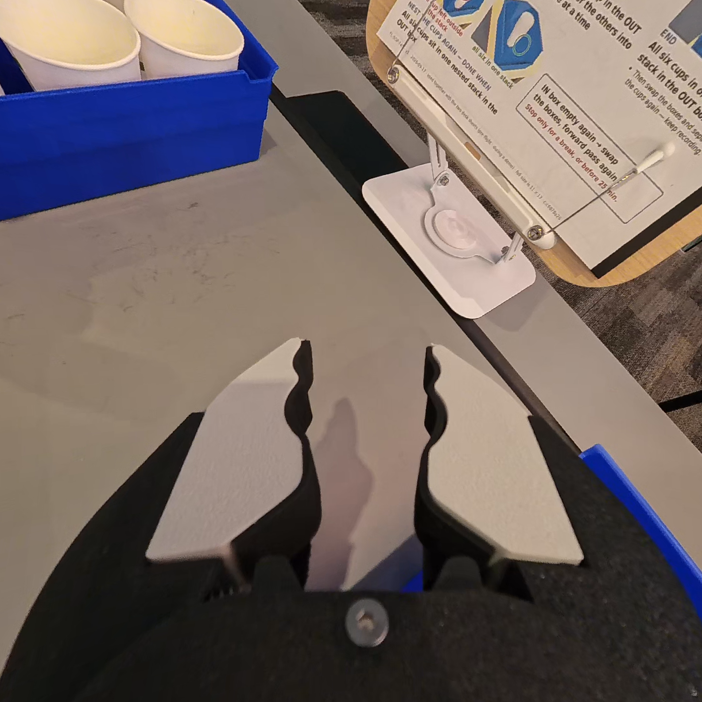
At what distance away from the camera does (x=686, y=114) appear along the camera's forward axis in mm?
233

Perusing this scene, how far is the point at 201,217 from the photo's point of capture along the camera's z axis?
0.385m

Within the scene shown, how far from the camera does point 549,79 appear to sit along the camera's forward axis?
27.3 centimetres

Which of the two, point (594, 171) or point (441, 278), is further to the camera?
point (441, 278)

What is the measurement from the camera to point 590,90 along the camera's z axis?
0.260 m

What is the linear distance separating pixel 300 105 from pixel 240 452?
1.813ft

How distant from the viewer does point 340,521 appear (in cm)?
28.5

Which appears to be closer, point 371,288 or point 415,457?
point 415,457

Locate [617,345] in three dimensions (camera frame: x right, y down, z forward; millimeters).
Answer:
(1209, -21, 1556)

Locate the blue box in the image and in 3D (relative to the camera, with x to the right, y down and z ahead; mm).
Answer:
(106, 133), at (-197, -174, 314)

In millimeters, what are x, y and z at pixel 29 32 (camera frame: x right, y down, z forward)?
(-238, -235, 296)

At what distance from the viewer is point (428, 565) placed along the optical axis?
0.897ft

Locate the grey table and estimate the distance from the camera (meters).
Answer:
[152,299], 0.331 meters

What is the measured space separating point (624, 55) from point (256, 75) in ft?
1.028

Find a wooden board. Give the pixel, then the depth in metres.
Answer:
(646, 261), 0.264 metres

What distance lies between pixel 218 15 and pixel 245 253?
8.08 inches

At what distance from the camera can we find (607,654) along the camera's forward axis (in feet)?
0.146

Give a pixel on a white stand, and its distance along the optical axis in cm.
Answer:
(451, 234), 45.8 cm

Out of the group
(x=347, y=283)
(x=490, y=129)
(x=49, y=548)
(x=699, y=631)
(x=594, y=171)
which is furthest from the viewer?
(x=347, y=283)

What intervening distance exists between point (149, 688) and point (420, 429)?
1.034 feet

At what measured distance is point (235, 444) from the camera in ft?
0.269
